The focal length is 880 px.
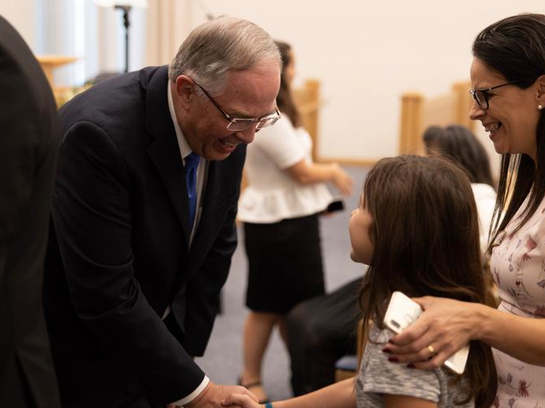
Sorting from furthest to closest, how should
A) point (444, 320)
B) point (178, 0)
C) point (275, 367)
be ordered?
point (178, 0) > point (275, 367) > point (444, 320)

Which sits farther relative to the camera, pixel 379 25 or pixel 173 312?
pixel 379 25

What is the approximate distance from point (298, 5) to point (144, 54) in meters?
2.33

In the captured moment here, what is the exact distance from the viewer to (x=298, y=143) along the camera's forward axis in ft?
12.7

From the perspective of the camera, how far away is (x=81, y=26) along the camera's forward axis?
738 centimetres

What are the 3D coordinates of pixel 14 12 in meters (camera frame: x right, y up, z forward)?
(-1.74, 1.29, 5.93)

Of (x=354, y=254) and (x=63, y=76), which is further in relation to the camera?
(x=63, y=76)

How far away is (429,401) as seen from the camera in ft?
4.96

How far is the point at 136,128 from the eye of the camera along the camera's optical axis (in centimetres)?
185

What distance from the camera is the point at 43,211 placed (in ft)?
4.34

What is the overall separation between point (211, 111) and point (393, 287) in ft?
1.82

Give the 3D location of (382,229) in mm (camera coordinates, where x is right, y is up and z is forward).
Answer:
(203, -47, 1624)

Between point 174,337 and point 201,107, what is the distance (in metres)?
0.56

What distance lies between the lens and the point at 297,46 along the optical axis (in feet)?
33.7

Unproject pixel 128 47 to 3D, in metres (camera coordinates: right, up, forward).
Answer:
(-0.72, 0.78, 4.36)

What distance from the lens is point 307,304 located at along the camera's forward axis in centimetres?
364

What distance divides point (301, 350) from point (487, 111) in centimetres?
190

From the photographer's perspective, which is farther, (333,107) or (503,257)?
(333,107)

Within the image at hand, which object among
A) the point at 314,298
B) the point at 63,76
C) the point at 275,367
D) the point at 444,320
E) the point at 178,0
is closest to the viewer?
the point at 444,320

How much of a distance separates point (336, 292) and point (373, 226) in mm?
2033

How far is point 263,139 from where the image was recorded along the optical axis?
147 inches

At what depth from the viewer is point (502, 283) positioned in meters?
1.83

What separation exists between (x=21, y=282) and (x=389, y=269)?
0.67 meters
